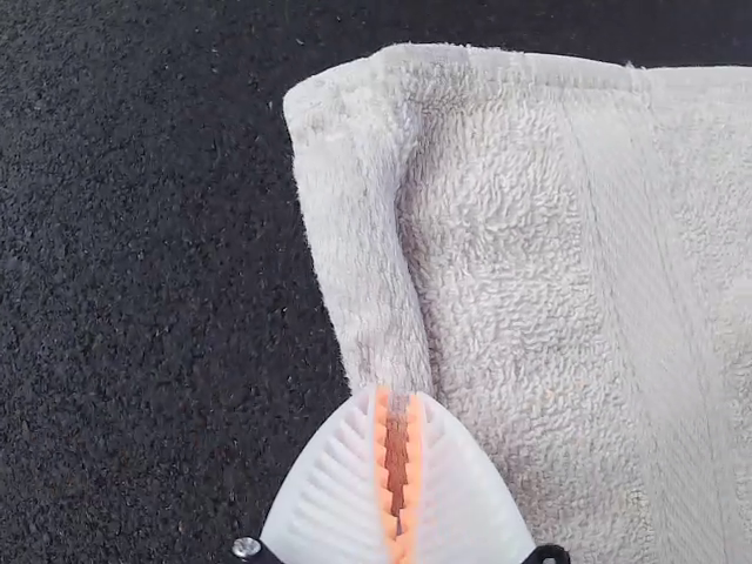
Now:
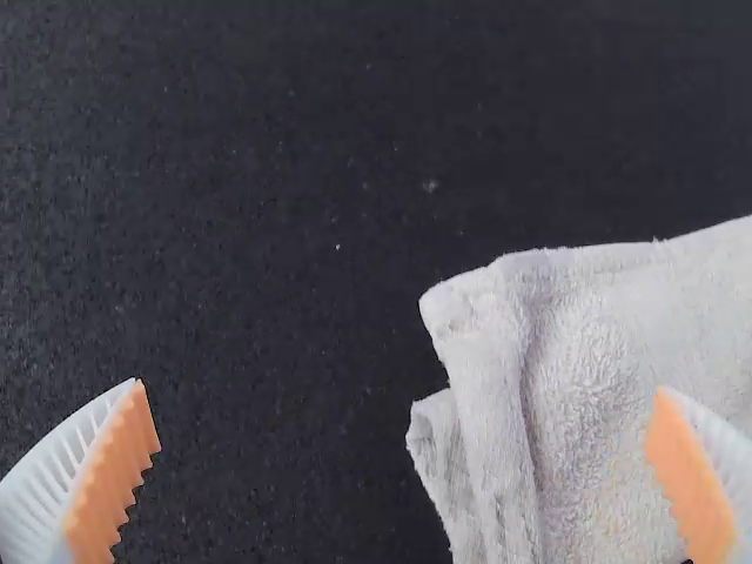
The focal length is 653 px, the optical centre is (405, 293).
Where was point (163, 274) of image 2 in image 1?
out of view
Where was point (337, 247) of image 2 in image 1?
out of view
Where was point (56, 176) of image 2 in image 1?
out of view
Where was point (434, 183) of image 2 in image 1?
out of view
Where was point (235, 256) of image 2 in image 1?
out of view
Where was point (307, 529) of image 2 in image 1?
out of view
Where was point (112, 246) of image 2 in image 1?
out of view
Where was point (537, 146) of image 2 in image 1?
out of view
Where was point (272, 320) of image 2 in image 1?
out of view
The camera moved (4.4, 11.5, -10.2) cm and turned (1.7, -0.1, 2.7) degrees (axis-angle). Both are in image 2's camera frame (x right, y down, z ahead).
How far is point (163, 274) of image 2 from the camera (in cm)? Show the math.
Same point in image 1: out of view, so can't triangulate
Depth: about 18.7 cm
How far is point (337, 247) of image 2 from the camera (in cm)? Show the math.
Same point in image 1: out of view, so can't triangulate
Depth: about 19.6 cm
